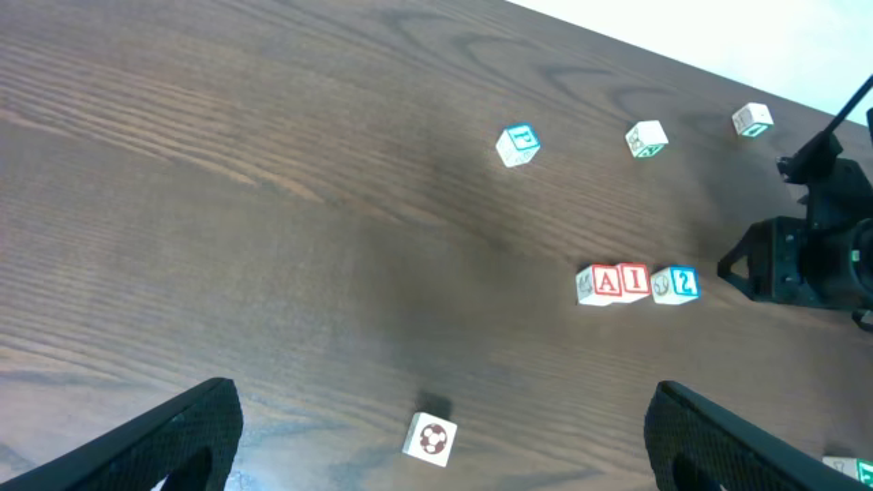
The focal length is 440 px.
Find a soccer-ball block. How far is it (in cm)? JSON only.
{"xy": [753, 120], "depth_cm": 55.2}
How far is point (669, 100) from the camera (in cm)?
56.8
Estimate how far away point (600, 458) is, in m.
0.378
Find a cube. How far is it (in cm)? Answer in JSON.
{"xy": [647, 137], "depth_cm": 49.5}
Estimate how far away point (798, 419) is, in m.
0.437
